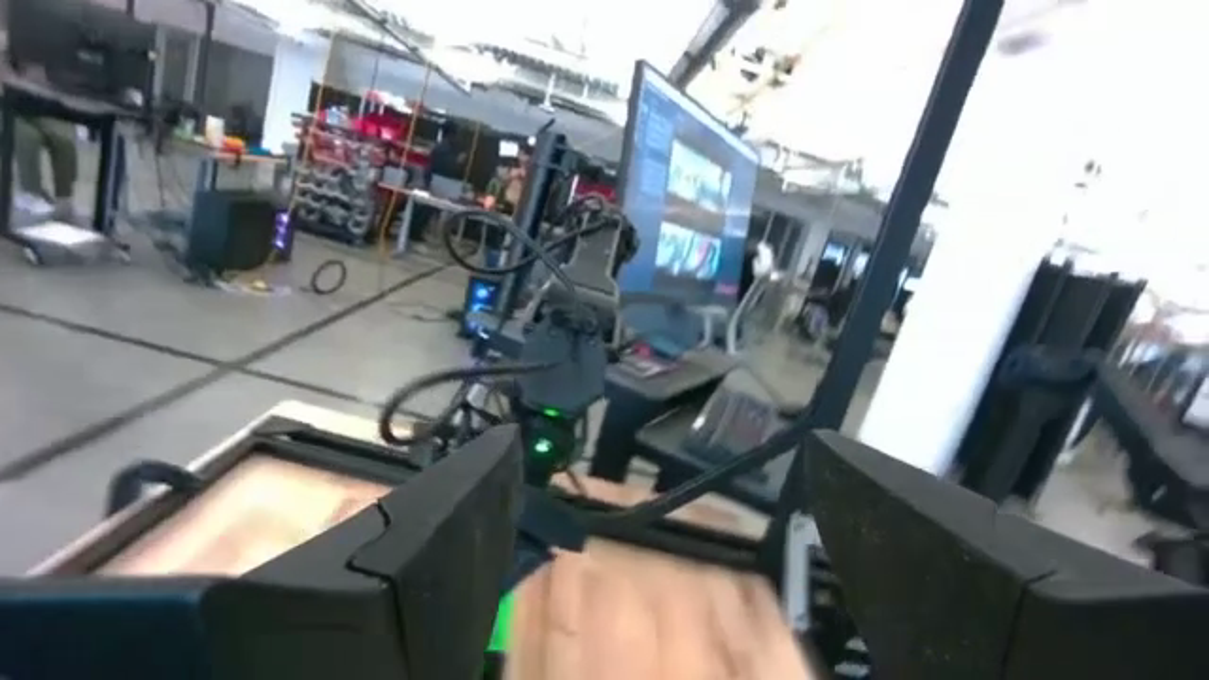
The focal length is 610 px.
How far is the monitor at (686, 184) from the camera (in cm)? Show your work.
Actual size: about 38.3 cm
Edge pixels: (672, 294), (697, 105)
Apparent size = sqrt((697 - 672)^2 + (294 - 105)^2) = 191 px
Depth = focal length * actual size / apparent size = 610 * 38.3 / 191 = 122.3 cm
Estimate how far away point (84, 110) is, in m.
3.330
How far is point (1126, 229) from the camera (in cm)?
317.6
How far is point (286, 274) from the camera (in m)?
4.124
